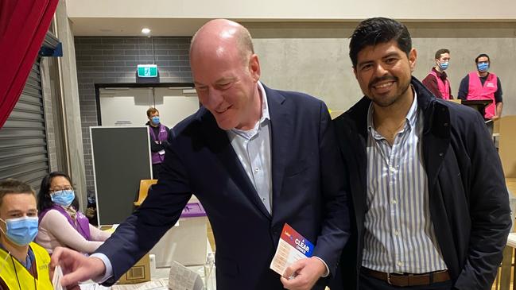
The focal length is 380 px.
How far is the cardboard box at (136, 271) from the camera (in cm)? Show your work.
Edge pixels: (117, 283), (149, 254)
True size ≈ 22.9 cm
Size in pixels = √((149 - 117)² + (283 - 254)²) = 43 px
Depth = focal length · true size / size in pixels = 380 · 22.9 / 43 = 202.4 cm
